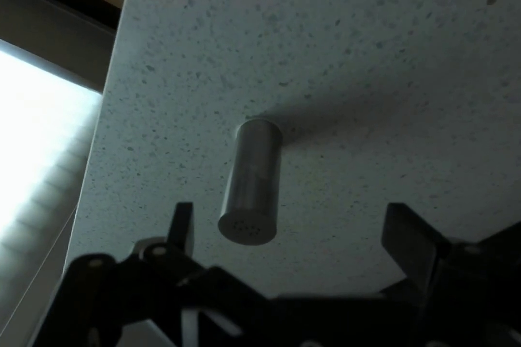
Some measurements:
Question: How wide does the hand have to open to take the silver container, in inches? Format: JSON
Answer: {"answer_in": 1.1}

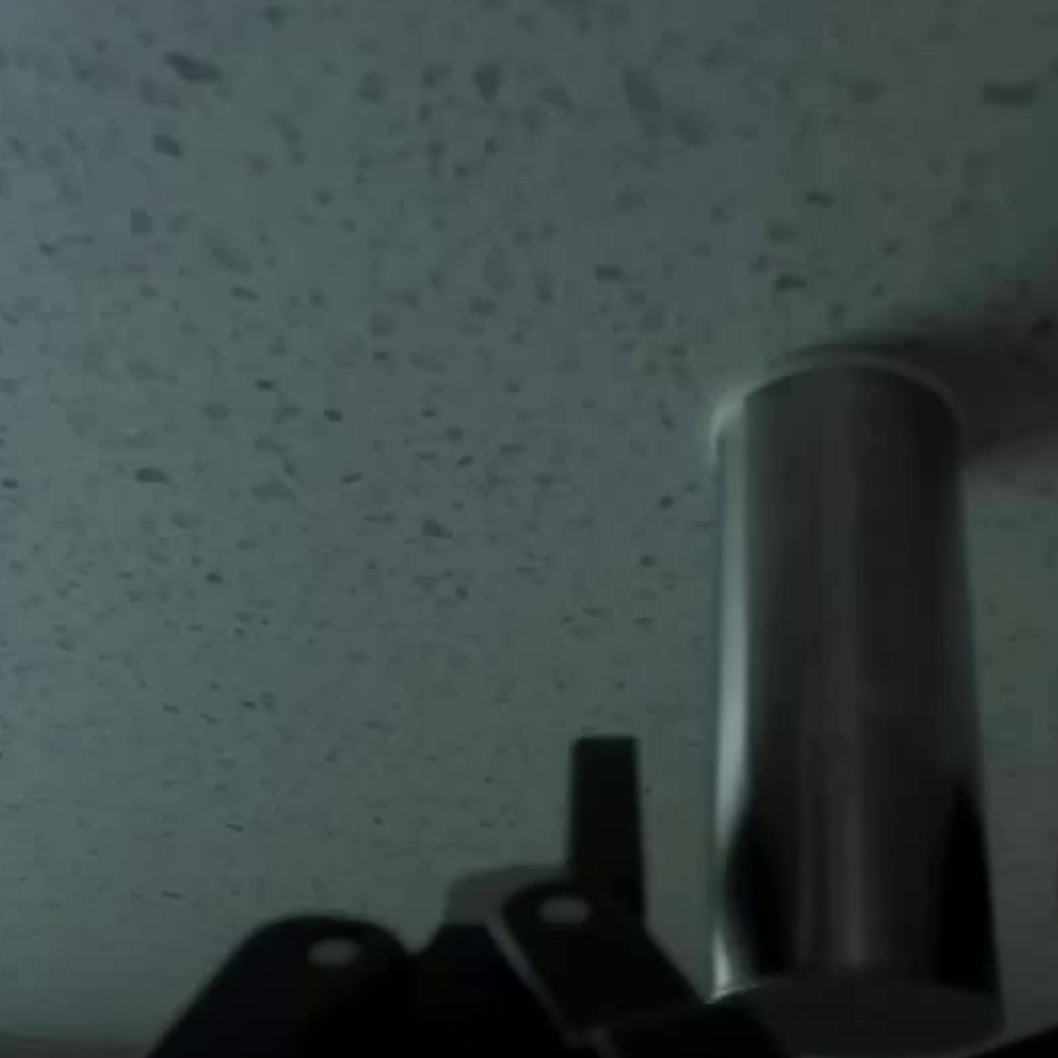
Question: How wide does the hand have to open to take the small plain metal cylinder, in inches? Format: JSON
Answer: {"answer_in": 1.1}

